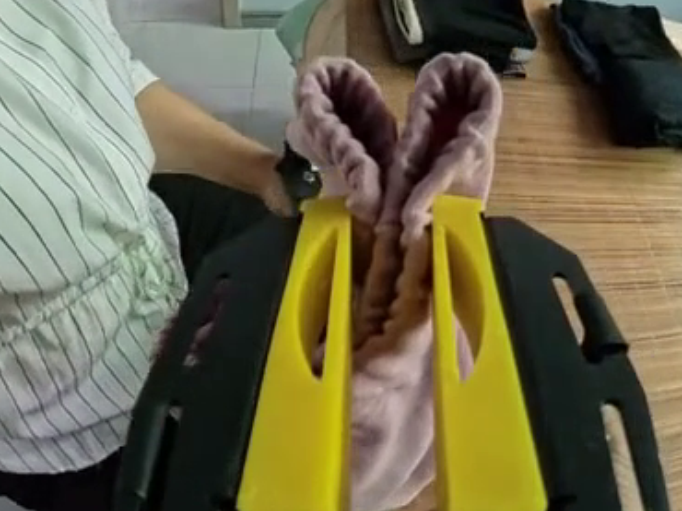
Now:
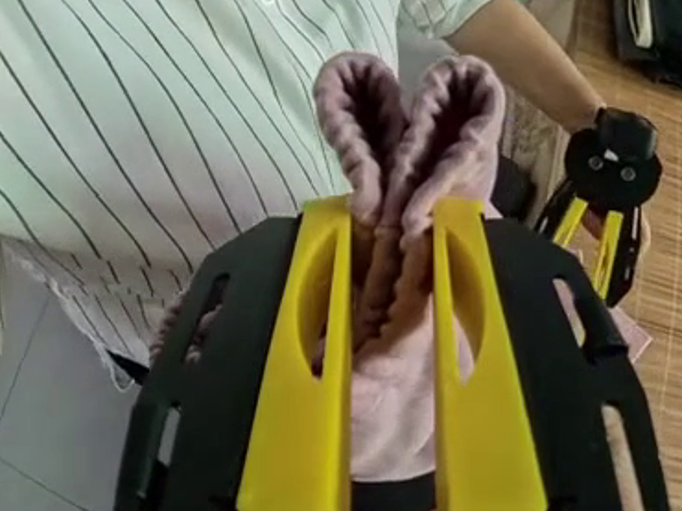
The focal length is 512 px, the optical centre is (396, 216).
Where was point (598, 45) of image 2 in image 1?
[375, 54]
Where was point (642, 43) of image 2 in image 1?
[415, 41]
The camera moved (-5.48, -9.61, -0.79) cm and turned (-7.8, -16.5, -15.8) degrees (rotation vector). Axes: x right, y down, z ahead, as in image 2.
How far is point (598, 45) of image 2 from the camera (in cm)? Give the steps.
Match in image 1: (375, 54)
Lens distortion: too large to triangulate
Estimated depth ≈ 100.9 cm
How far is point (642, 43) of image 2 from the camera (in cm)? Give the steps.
Match in image 1: (415, 41)
Lens distortion: too large to triangulate
Estimated depth ≈ 94.2 cm
